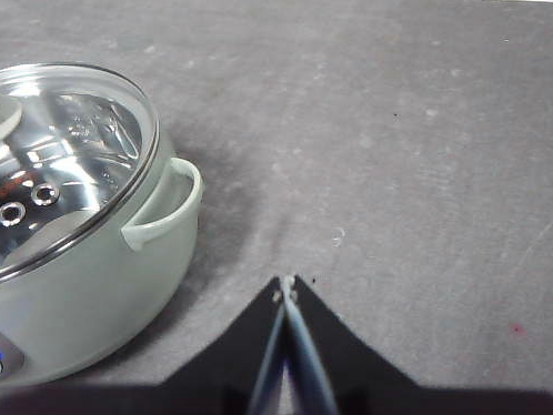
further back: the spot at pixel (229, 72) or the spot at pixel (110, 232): the spot at pixel (229, 72)
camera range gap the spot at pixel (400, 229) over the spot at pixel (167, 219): 12cm
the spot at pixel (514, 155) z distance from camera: 49cm
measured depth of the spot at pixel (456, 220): 45cm
